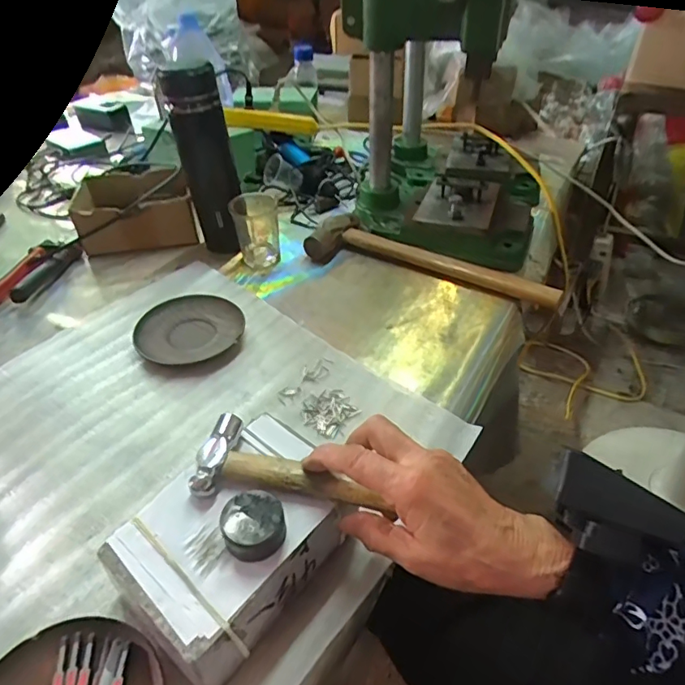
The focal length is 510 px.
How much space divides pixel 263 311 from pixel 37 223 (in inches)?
17.96

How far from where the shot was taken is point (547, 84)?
109.0 centimetres

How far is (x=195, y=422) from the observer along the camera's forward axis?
1.541ft

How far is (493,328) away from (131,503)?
402 millimetres

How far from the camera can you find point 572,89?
3.675ft

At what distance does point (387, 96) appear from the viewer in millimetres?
671

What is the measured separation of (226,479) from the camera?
1.129 feet

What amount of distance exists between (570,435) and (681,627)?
3.216 ft

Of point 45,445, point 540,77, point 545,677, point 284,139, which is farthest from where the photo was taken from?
point 540,77

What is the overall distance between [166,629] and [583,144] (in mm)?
1166

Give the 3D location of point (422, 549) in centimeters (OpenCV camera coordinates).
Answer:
(4.5, 11.7, 29.1)

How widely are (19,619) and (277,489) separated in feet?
0.62

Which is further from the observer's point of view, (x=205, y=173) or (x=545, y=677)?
(x=205, y=173)

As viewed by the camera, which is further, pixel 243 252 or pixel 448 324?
pixel 243 252

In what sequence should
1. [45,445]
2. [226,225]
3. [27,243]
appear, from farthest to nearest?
[27,243]
[226,225]
[45,445]

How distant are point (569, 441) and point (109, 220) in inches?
41.00

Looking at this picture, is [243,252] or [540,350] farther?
[540,350]

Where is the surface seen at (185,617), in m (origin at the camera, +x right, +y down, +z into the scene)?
(-0.088, 0.153, 0.287)

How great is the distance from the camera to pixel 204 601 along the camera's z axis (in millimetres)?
292

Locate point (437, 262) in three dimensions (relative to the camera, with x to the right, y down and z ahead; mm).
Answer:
(119, -100, 642)

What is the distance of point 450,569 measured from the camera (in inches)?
11.30

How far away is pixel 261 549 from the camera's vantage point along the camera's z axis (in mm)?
301

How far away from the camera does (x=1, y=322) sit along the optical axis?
0.59m
